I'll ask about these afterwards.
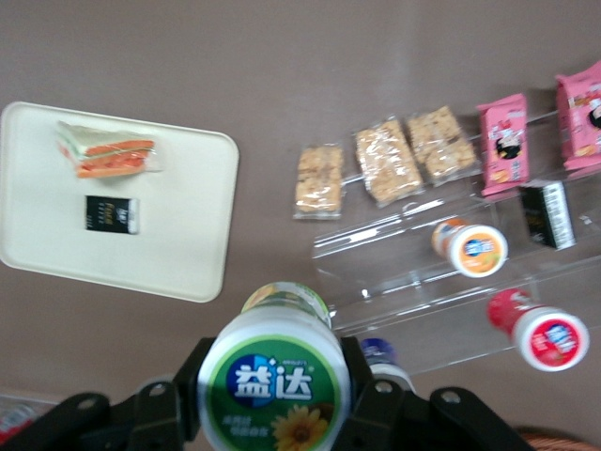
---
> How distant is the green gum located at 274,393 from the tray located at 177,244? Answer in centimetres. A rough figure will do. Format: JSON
{"result_cm": 49}
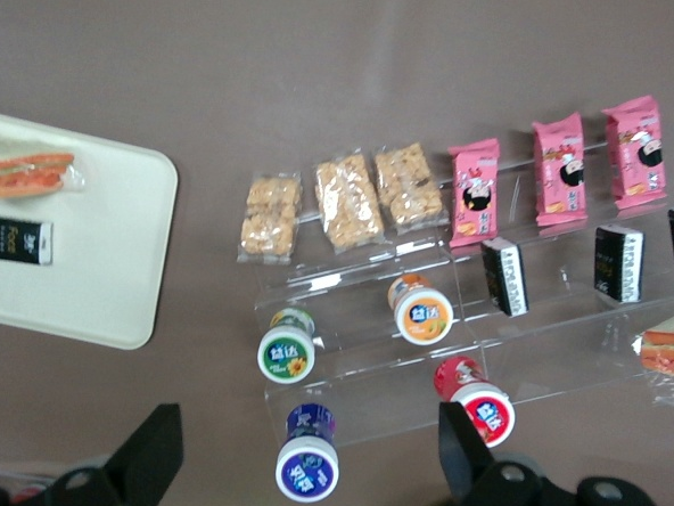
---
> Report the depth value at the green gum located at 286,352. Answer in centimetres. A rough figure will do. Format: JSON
{"result_cm": 43}
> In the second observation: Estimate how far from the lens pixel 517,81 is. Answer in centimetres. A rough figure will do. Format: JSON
{"result_cm": 55}
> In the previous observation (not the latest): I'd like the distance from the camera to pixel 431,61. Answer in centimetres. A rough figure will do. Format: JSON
{"result_cm": 52}
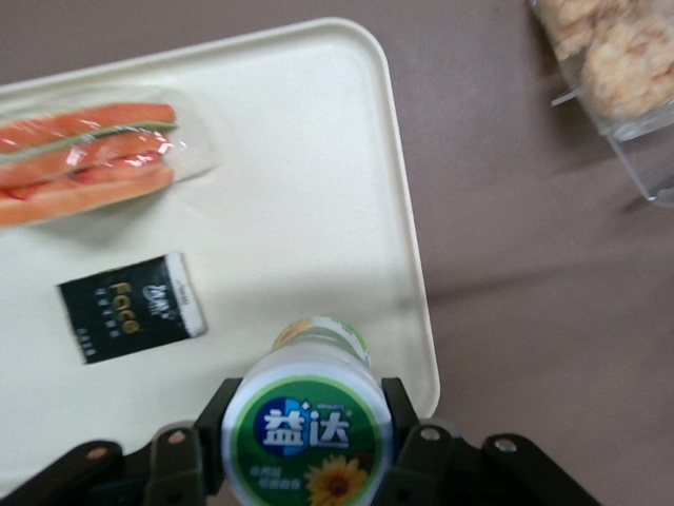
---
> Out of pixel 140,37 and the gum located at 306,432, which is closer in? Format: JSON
{"result": "gum located at 306,432"}
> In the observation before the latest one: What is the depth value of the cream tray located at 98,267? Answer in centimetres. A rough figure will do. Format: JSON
{"result_cm": 58}
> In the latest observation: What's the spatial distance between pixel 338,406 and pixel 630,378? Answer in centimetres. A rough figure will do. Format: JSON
{"result_cm": 25}
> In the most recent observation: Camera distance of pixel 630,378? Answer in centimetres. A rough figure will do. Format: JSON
{"result_cm": 27}
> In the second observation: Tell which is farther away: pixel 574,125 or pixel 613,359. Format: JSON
{"result": "pixel 613,359"}
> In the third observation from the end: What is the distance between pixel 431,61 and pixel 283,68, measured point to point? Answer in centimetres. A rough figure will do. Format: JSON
{"result_cm": 21}
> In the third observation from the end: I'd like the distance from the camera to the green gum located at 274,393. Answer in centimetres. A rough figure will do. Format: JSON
{"result_cm": 12}
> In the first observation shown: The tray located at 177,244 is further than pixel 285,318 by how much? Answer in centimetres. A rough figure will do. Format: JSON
{"result_cm": 45}
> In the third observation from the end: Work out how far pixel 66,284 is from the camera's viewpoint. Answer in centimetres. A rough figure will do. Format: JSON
{"result_cm": 60}
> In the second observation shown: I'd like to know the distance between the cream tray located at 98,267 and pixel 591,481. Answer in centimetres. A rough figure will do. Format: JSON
{"result_cm": 61}
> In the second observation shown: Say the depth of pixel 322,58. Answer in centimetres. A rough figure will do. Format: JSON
{"result_cm": 55}
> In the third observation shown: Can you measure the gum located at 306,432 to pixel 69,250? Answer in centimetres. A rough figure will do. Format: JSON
{"result_cm": 24}
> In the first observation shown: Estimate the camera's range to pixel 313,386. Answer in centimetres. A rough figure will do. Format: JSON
{"result_cm": 12}
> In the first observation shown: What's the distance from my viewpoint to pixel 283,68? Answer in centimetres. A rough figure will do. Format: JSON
{"result_cm": 53}
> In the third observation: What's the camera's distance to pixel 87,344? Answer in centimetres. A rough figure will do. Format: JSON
{"result_cm": 25}
